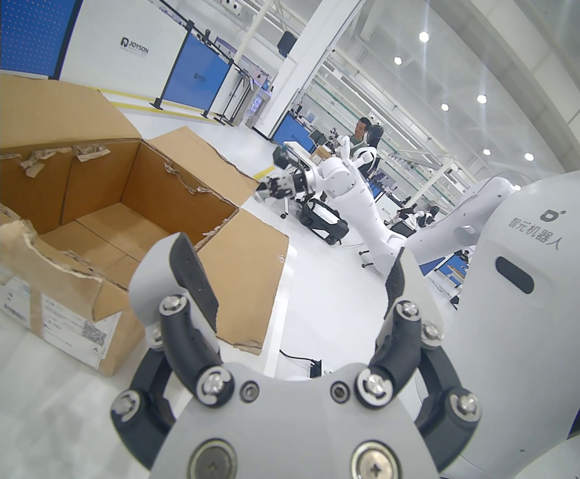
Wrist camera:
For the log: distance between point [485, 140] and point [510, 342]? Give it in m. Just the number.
9.915

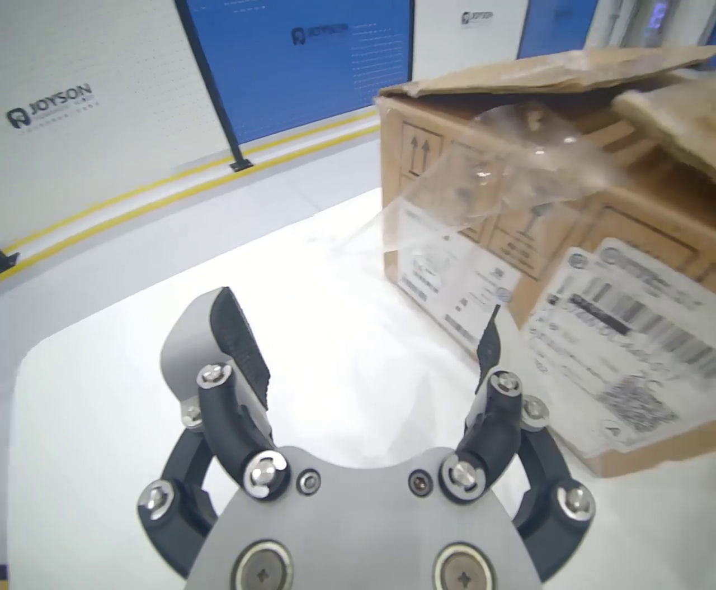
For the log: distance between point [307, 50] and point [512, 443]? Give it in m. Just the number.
2.230

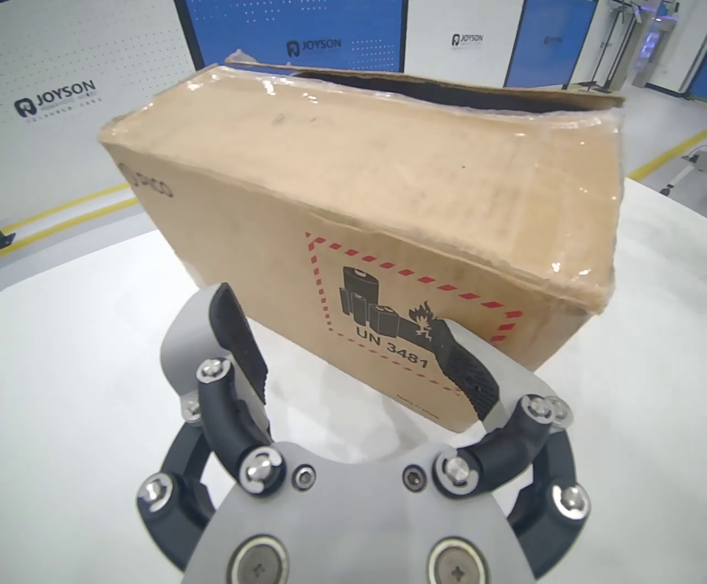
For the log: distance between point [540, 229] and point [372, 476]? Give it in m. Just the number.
0.097

